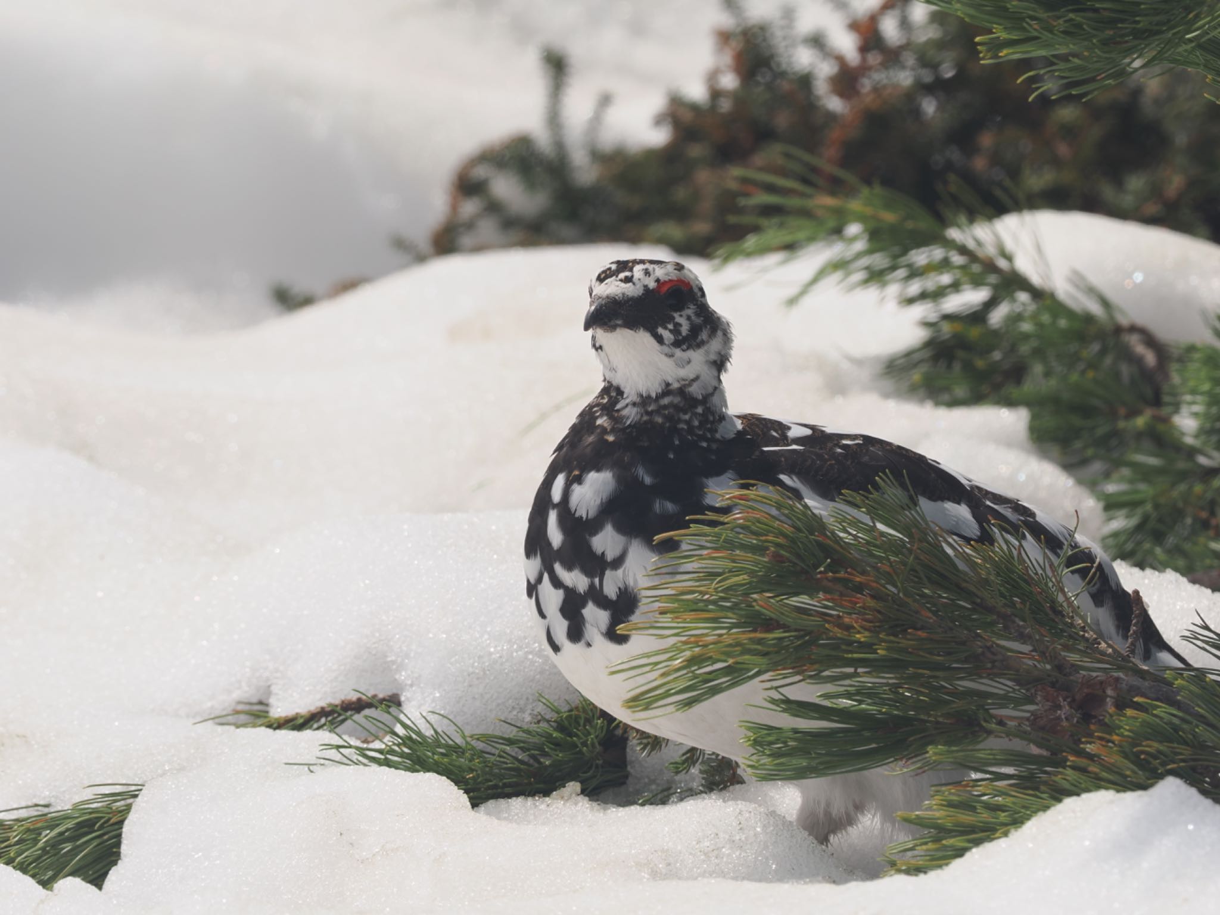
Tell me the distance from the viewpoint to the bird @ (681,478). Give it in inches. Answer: 27.9 inches.
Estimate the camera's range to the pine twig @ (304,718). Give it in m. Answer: 0.852 meters.
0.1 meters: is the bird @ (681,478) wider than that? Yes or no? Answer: Yes.
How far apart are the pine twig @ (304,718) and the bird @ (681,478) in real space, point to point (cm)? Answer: 25.0 centimeters.
